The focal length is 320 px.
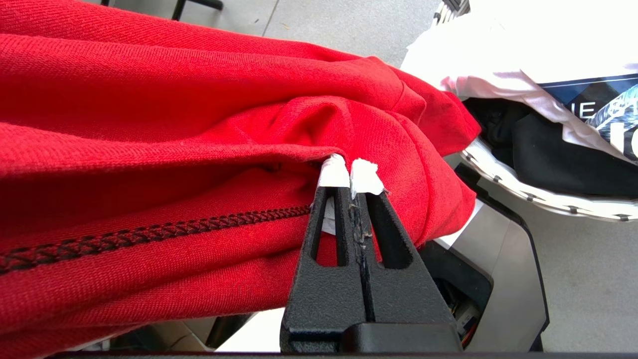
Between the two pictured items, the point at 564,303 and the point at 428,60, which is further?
the point at 564,303

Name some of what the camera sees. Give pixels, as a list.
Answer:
- garment (149, 99)

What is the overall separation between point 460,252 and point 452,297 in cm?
16.9

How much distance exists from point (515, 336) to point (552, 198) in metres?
0.25

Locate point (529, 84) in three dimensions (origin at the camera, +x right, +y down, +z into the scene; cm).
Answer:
(24.3, -11.2, 37.5)

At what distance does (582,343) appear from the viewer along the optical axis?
671 millimetres

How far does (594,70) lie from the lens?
0.33 metres

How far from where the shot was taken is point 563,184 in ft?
1.29

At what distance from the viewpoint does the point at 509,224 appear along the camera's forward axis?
1.604 feet

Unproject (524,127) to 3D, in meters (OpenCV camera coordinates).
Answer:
(0.257, -0.066, 0.405)

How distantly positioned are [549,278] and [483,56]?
555 millimetres

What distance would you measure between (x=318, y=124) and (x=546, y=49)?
0.35 meters

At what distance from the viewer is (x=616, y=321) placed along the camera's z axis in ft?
2.10

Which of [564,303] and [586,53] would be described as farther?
[564,303]

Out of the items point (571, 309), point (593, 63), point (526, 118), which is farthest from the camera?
point (571, 309)

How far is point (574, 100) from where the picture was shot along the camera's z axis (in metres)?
0.35

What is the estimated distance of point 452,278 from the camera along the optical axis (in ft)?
1.78

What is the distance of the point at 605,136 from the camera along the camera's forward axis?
33.8 cm
